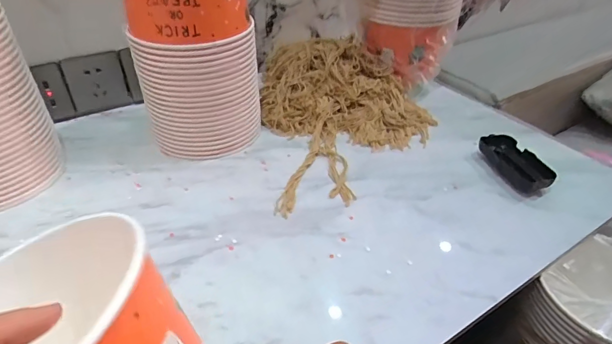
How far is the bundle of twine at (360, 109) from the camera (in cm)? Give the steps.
Edges: (347, 37), (347, 206)
Actual size ~ 25.9 cm
Apparent size = 206 - 37 = 169 px
Focal length ~ 400 px
Distance = focal length * actual size / apparent size = 400 * 25.9 / 169 = 61.3 cm
